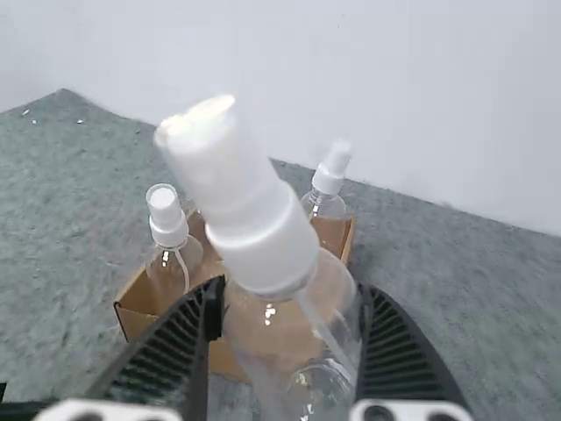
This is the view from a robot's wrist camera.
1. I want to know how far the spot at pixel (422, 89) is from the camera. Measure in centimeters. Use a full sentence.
Relative to the camera, the spot at pixel (422, 89) sits at a depth of 41.3 centimetres.
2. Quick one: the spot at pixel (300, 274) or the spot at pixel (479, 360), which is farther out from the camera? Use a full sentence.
Out of the spot at pixel (479, 360) and the spot at pixel (300, 274), the one further from the camera is the spot at pixel (479, 360).
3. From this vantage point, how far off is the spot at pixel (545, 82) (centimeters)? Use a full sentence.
Relative to the camera, the spot at pixel (545, 82) sits at a depth of 36.3 centimetres.
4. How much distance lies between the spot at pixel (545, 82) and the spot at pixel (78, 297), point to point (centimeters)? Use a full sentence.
Measured in 3D, the distance from the spot at pixel (545, 82) to the spot at pixel (78, 297) is 46.3 centimetres.
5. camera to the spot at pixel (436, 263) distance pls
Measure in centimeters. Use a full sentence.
The camera sees the spot at pixel (436, 263) at a depth of 39.5 centimetres.
